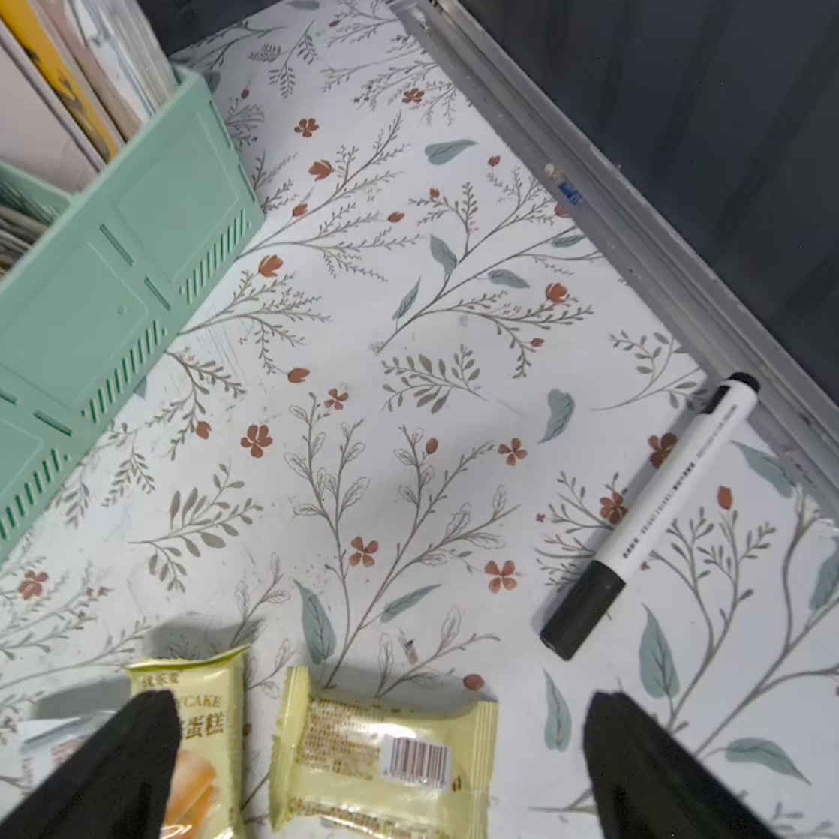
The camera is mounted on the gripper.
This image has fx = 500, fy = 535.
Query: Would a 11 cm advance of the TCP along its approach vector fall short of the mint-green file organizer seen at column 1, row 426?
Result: yes
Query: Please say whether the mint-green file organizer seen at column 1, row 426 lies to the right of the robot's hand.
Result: no
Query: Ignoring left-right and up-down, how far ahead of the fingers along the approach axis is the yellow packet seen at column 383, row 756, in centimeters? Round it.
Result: The yellow packet seen at column 383, row 756 is 7 cm ahead.
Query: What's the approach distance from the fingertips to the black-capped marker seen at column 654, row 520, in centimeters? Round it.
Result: 11 cm ahead.
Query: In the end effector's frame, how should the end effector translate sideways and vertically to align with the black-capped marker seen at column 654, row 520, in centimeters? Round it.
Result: Move 11 cm to the right and 4 cm down.
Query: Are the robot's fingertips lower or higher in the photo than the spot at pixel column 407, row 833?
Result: In the photo, the robot's fingertips appear higher than the spot at pixel column 407, row 833.
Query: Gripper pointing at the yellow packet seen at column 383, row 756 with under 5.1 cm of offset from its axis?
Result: no
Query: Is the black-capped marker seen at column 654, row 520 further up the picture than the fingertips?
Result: Yes.
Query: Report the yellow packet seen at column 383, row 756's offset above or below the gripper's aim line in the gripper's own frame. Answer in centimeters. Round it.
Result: The up/down move of the end effector in its own frame that lines it up with the yellow packet seen at column 383, row 756 is 11 cm down.
